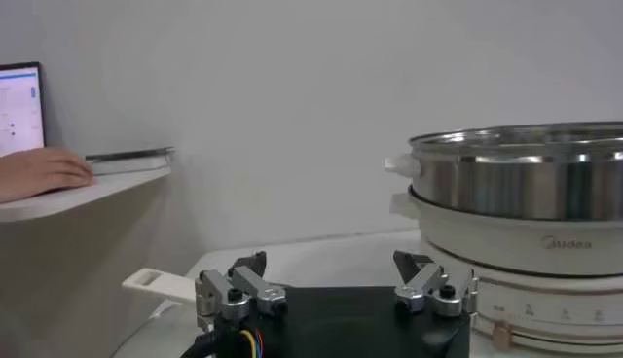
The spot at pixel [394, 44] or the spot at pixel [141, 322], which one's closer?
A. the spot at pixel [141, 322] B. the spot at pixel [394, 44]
B
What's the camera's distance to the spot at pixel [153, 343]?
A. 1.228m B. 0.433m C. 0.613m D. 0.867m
B
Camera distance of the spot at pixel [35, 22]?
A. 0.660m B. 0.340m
A
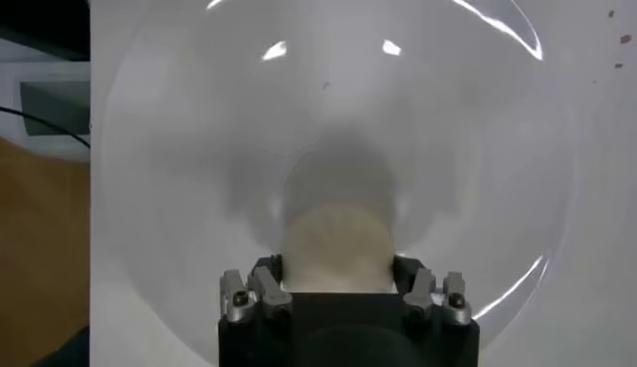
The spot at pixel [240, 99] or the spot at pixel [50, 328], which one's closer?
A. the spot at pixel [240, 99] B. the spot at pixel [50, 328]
A
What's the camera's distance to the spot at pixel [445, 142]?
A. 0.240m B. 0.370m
A
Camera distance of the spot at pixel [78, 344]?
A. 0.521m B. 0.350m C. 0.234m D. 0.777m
D
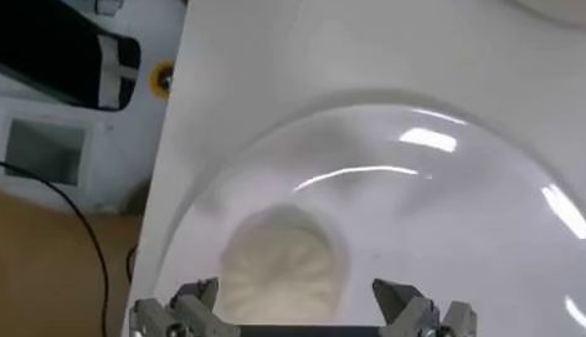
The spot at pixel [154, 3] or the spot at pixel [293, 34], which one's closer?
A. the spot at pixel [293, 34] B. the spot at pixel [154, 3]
A
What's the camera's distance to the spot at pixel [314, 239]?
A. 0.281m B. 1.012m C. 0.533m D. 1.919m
A
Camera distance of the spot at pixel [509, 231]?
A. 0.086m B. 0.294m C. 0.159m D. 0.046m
B
